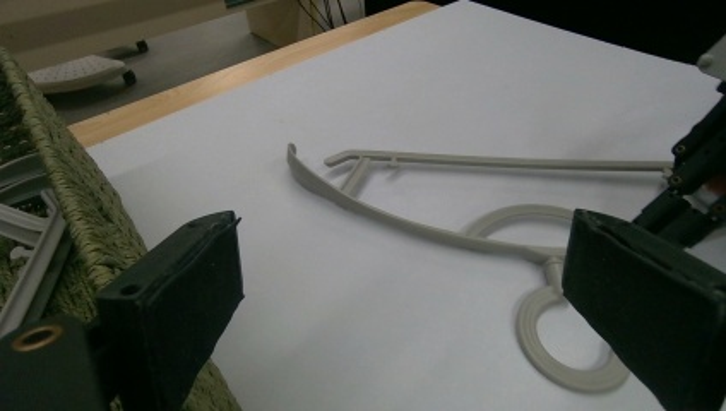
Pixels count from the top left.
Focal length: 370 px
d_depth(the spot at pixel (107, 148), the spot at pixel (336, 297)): 4.6in
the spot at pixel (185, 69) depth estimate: 68.9in
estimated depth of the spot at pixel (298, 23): 67.9in
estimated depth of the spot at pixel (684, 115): 15.2in
